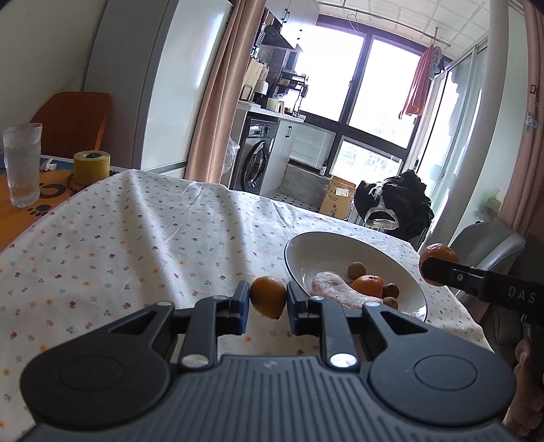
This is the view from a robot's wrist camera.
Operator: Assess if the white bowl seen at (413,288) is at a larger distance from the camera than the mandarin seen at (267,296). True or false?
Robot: true
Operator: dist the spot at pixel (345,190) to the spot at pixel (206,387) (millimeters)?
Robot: ~2548 mm
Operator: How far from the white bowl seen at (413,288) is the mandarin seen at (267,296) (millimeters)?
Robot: ~283 mm
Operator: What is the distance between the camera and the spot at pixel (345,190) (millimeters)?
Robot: ~2439 mm
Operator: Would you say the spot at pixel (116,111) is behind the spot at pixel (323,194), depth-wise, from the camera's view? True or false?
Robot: false
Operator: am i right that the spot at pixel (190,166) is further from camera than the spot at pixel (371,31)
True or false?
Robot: false
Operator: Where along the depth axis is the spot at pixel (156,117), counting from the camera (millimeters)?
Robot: ~853 mm
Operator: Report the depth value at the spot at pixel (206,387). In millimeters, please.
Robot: ~49 mm
